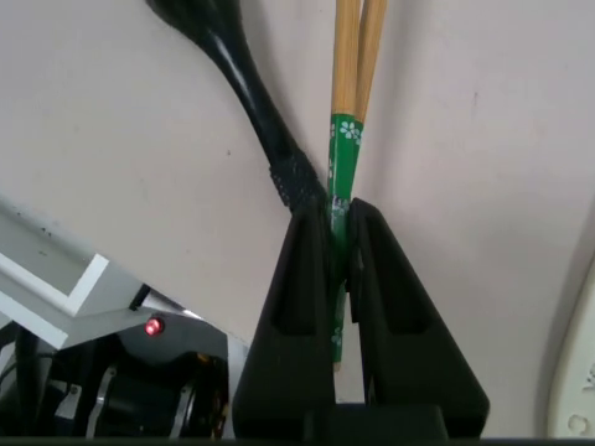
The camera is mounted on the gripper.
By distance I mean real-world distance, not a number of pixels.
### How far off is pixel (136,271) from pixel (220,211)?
Roughly 4.2 centimeters.

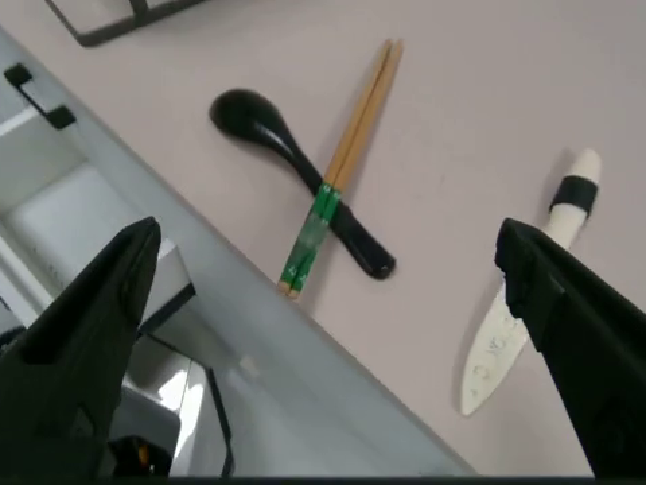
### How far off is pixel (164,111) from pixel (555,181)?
Roughly 27.0 centimeters.

